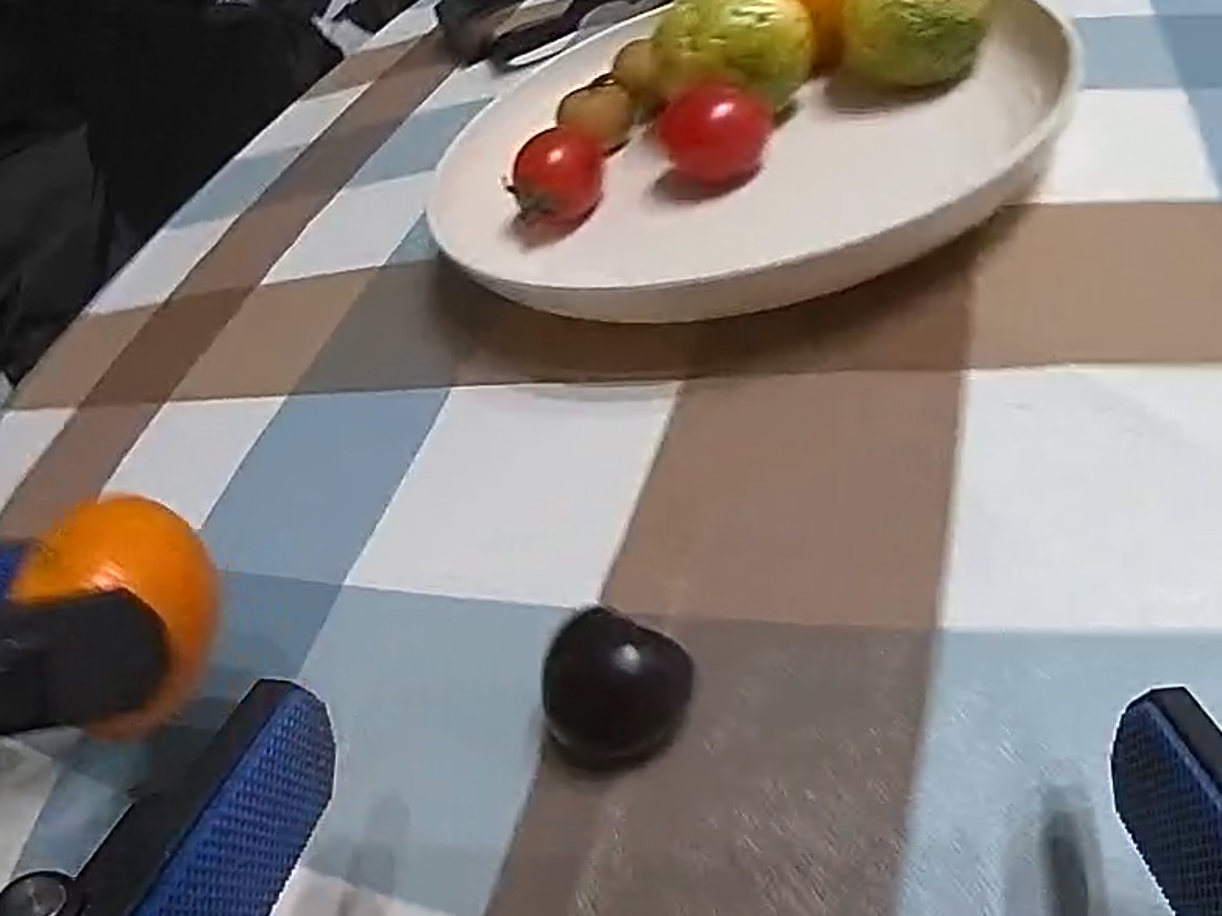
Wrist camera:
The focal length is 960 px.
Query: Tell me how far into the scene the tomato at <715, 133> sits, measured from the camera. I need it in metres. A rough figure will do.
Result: 0.26 metres
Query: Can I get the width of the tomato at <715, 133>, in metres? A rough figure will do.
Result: 0.03 metres
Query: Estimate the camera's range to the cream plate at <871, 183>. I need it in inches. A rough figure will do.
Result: 10 inches
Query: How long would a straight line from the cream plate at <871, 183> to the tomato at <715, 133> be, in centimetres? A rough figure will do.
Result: 5 centimetres
